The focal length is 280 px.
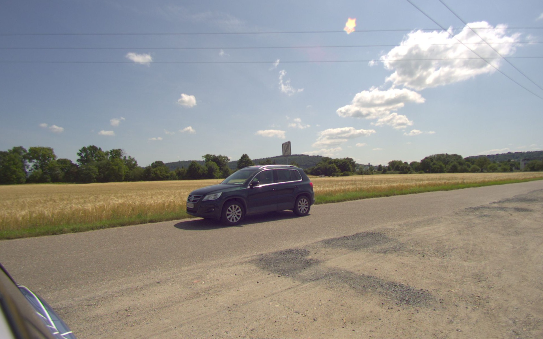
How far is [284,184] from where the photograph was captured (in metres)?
9.06

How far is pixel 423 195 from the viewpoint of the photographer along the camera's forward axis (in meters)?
16.9

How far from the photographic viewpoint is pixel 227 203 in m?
7.80

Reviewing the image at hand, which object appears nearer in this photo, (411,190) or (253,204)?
(253,204)

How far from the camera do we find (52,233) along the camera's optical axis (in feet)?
23.2

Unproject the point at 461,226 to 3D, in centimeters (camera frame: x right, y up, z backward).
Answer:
(505, -147, -734)

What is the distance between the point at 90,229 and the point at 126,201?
9.68ft

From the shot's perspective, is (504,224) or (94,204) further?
(94,204)

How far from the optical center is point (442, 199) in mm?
14506

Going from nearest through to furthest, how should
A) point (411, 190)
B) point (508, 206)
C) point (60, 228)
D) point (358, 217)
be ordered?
1. point (60, 228)
2. point (358, 217)
3. point (508, 206)
4. point (411, 190)

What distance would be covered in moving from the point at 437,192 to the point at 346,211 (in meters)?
12.3

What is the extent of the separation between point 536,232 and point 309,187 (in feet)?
18.7

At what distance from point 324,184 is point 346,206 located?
3010 millimetres

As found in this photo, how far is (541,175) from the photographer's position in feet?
165

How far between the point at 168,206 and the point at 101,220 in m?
3.06

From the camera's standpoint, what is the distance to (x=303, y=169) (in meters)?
9.55

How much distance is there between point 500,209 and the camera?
1063 cm

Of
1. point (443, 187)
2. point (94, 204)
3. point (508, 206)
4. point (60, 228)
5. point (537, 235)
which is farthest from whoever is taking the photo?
point (443, 187)

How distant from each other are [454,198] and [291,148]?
905cm

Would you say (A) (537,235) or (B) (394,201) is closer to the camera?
(A) (537,235)

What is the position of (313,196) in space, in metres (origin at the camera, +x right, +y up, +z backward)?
(1.54, -0.92, -9.48)

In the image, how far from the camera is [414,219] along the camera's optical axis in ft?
28.6

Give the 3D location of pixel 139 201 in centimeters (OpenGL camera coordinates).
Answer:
(-498, -125, -1100)
